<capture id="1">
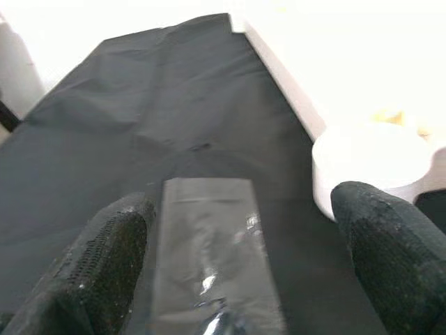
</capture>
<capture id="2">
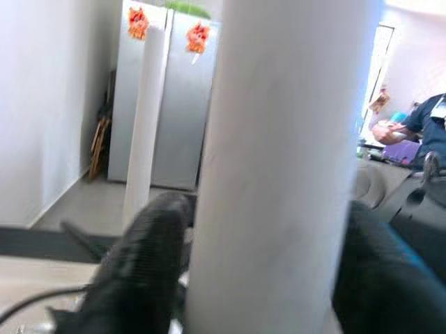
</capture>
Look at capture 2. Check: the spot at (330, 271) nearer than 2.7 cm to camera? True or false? False
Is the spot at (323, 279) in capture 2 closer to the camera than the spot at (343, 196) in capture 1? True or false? True
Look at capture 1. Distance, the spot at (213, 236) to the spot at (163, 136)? 14.2 cm
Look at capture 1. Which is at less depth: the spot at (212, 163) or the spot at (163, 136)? The spot at (212, 163)
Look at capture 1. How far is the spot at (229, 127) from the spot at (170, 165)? 7.4 cm
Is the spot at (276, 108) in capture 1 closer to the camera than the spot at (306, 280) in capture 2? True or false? False
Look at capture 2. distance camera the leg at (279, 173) 5.8 cm
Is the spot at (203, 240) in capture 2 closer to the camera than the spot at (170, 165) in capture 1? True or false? True
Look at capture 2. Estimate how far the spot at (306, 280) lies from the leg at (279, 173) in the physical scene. 2.5 cm
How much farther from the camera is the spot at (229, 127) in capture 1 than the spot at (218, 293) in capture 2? 22.7 cm
